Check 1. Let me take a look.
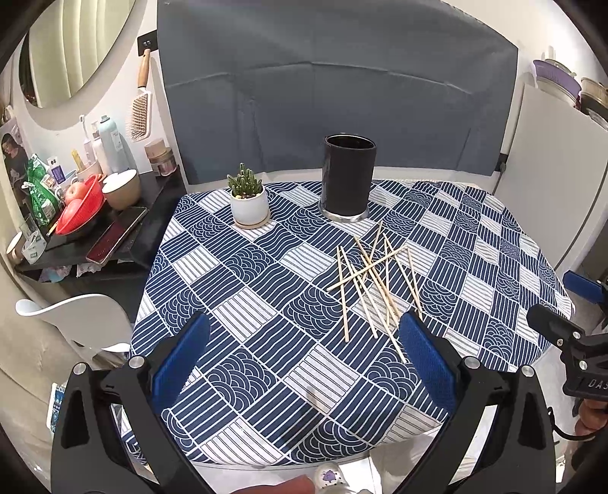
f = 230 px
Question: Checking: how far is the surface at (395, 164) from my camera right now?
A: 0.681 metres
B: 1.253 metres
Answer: A

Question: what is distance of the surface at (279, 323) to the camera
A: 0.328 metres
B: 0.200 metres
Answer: A

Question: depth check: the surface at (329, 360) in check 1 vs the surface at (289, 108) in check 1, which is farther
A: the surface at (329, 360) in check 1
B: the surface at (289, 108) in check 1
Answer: B

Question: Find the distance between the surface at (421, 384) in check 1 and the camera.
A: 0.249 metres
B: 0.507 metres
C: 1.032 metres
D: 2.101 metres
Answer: A

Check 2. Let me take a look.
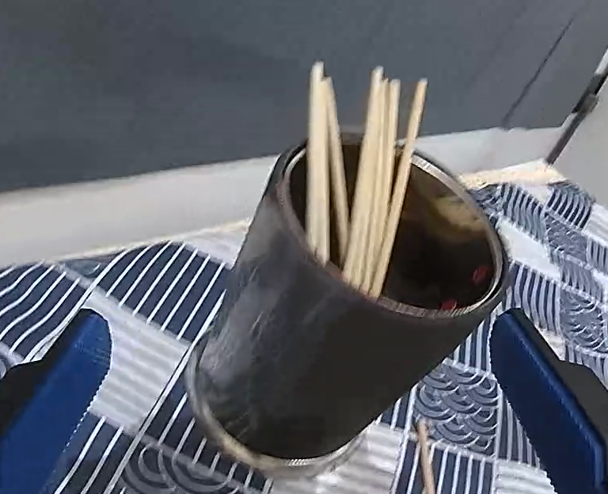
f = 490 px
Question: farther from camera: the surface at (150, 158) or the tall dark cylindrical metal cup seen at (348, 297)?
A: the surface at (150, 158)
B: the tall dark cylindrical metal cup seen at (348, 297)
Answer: A

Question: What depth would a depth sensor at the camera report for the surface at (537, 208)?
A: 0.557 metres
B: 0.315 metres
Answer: A

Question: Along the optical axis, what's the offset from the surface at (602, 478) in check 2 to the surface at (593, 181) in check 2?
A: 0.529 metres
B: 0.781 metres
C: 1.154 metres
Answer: B

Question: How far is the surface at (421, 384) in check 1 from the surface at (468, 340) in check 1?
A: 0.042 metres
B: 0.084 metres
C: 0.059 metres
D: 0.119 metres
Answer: D

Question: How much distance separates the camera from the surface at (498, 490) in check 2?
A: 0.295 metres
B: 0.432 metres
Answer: A

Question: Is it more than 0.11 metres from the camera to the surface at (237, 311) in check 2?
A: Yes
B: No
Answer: A

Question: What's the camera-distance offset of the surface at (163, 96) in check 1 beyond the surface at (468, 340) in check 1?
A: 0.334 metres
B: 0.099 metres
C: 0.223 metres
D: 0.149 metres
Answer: D

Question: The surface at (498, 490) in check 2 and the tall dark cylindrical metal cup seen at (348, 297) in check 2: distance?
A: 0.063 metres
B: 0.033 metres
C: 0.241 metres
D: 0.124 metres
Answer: C

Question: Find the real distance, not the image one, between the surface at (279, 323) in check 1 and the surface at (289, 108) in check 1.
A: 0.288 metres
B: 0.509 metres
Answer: B

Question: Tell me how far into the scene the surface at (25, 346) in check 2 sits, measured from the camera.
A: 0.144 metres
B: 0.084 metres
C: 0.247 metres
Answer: C

